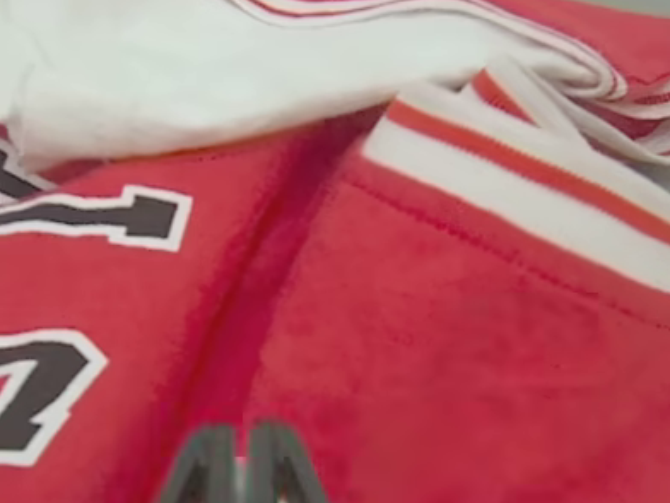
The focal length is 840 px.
Query: Check whether the distance from the camera to the spot at 496,317 is below 28 cm.
Result: yes
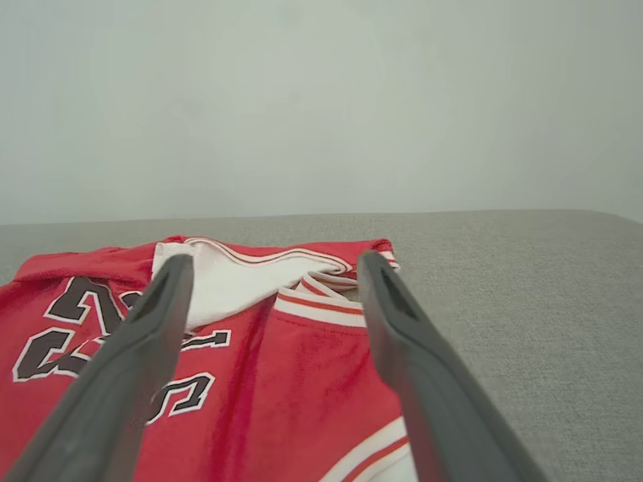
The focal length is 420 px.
Query: Check whether the distance from the camera to the spot at 553,418 is below 10 cm.
Result: no
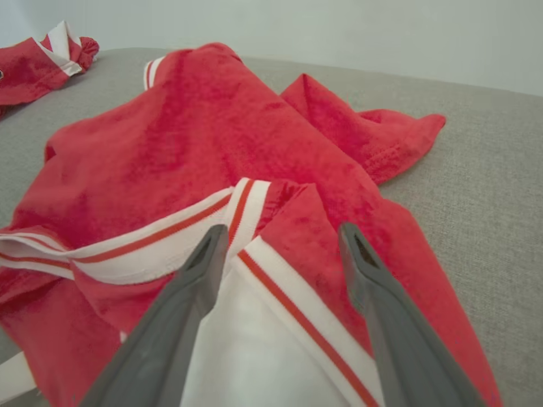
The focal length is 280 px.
Query: Check whether the distance from the camera to the spot at 300,183 is below 10 cm.
Result: no
